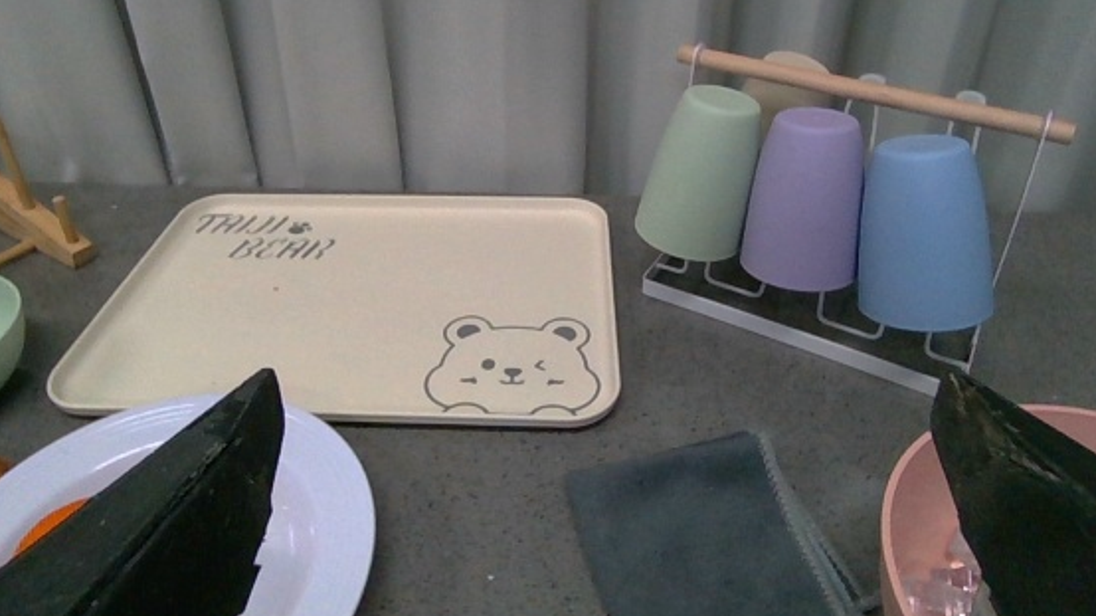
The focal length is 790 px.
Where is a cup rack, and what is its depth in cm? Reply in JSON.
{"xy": [823, 325], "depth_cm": 56.2}
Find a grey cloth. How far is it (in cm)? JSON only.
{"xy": [721, 583], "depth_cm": 38.9}
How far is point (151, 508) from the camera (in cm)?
7.4
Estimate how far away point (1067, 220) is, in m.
0.701
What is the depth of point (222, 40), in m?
0.703
